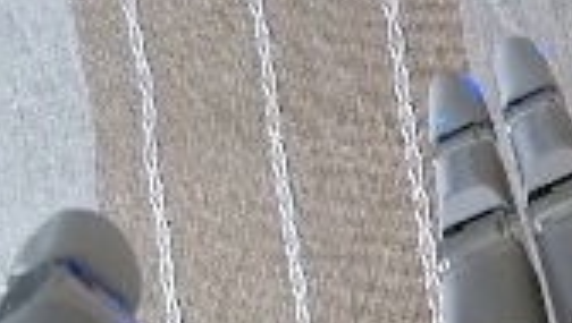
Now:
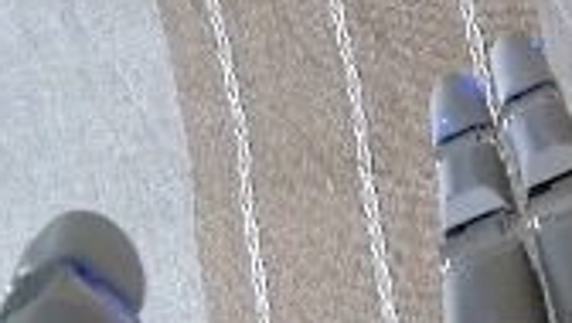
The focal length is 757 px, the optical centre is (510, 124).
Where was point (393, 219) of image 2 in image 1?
[301, 178]
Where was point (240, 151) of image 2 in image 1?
[144, 106]
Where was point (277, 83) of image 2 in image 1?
[184, 36]
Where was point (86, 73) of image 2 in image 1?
out of view
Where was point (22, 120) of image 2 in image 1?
out of view
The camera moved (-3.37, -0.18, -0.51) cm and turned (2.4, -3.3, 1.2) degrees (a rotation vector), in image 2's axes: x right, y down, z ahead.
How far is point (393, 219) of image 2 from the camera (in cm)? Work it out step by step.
In image 1: (301, 178)
Lens distortion: small, but non-square pixels can throw off triangulation
Depth by eye ≈ 60.5 cm
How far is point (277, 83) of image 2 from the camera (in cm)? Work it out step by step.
In image 1: (184, 36)
Lens distortion: small, but non-square pixels can throw off triangulation
Depth by eye ≈ 63.8 cm
